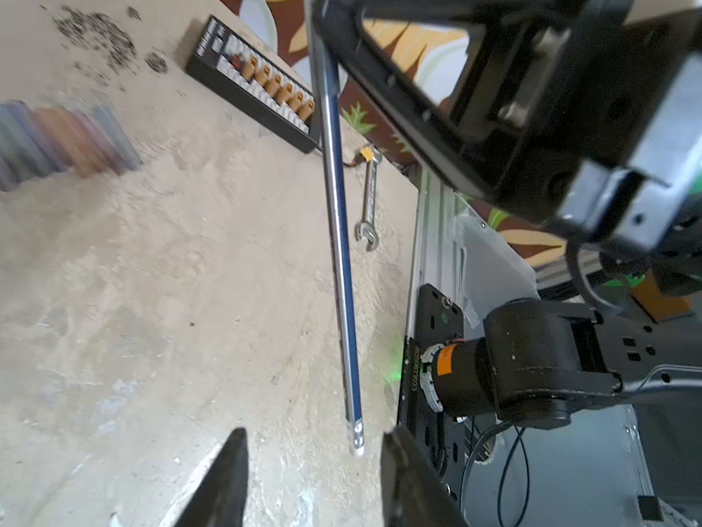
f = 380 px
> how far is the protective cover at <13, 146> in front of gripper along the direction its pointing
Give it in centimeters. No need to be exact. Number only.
17
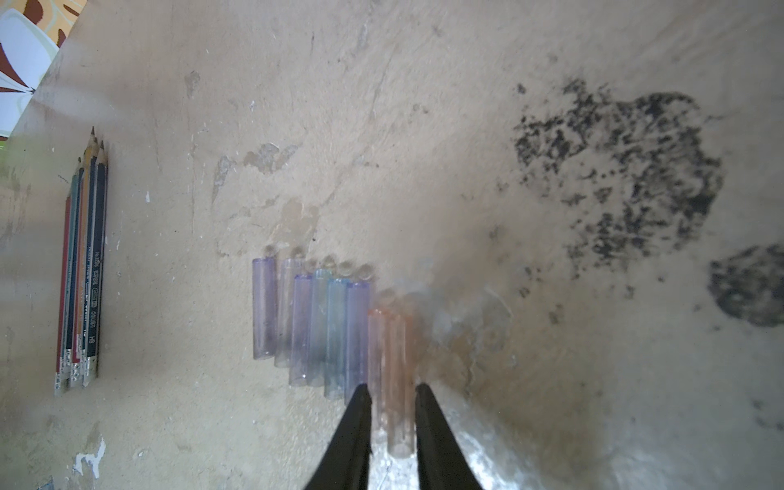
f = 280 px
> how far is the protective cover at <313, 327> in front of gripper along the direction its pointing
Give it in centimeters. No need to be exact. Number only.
4
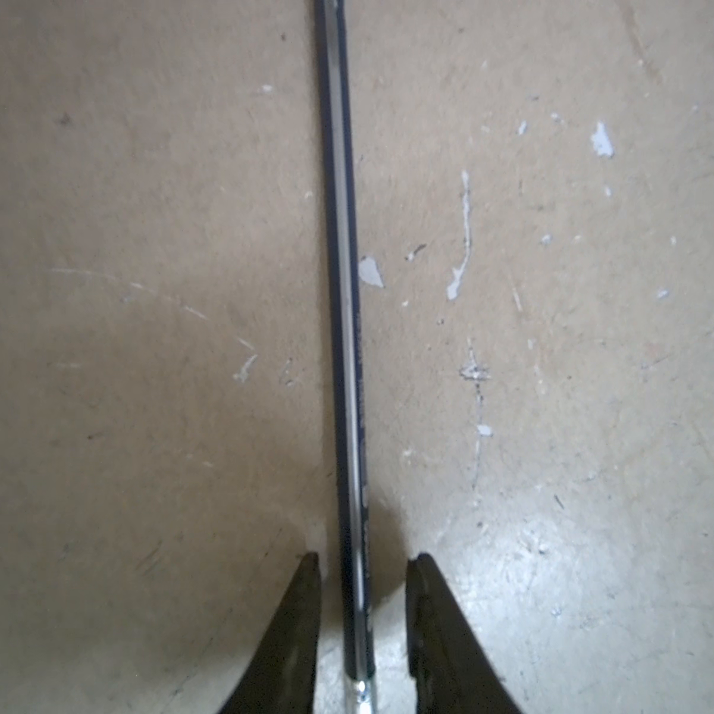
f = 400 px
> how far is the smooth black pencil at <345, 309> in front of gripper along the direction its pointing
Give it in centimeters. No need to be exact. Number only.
3
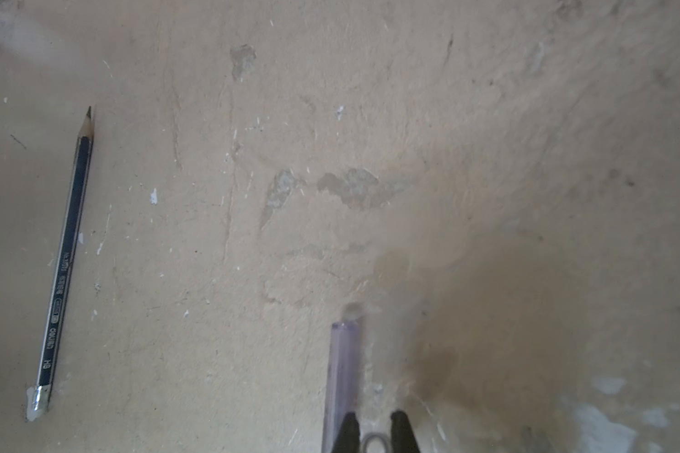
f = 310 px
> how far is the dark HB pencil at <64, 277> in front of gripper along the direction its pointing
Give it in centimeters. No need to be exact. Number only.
11
